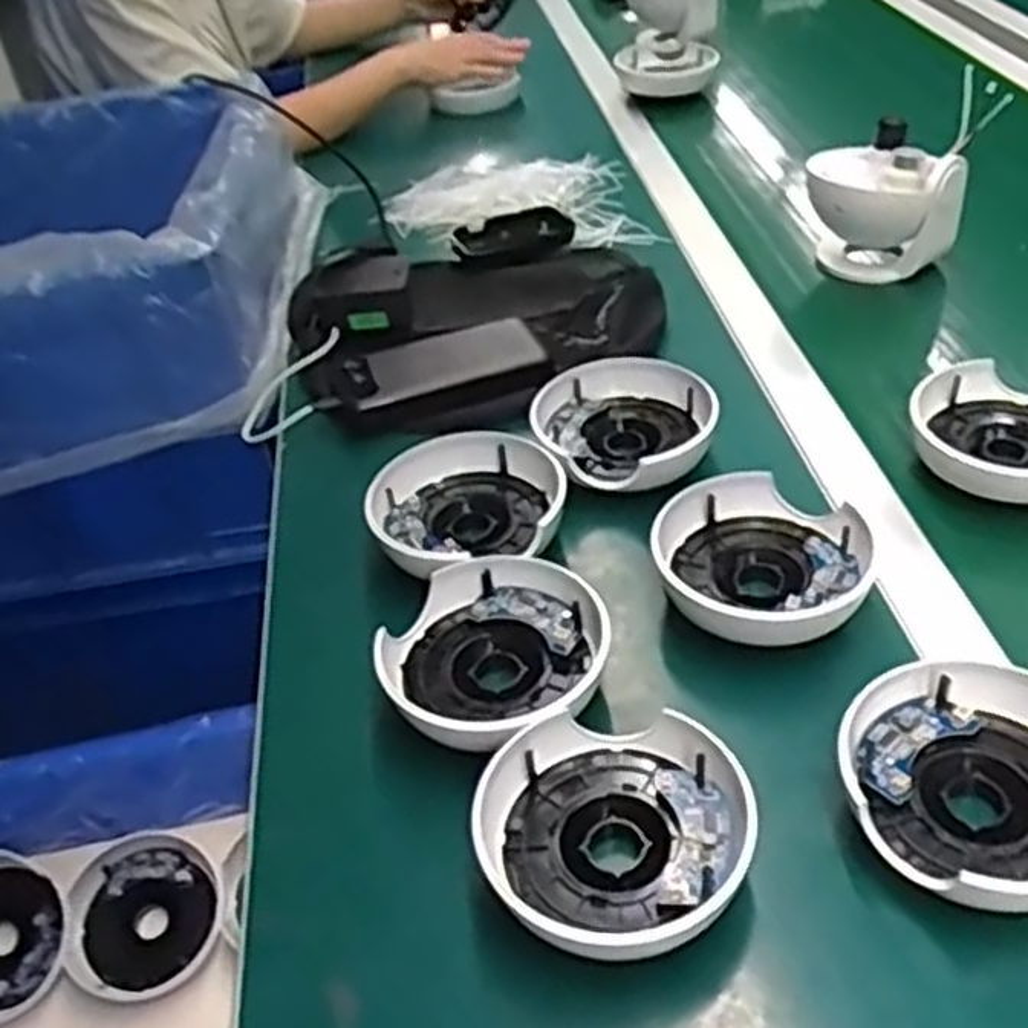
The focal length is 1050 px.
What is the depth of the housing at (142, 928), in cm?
79.2
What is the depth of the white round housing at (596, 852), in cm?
46.6
